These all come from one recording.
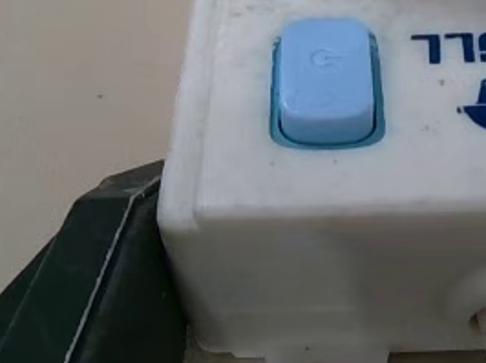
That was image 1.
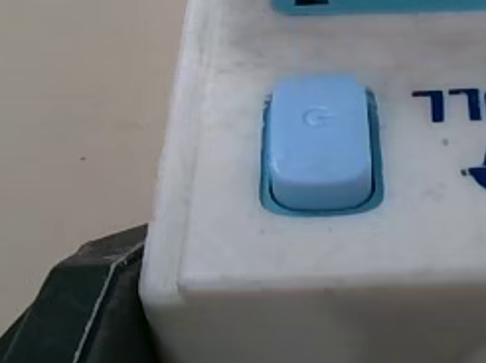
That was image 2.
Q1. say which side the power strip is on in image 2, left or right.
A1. right

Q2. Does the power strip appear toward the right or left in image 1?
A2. right

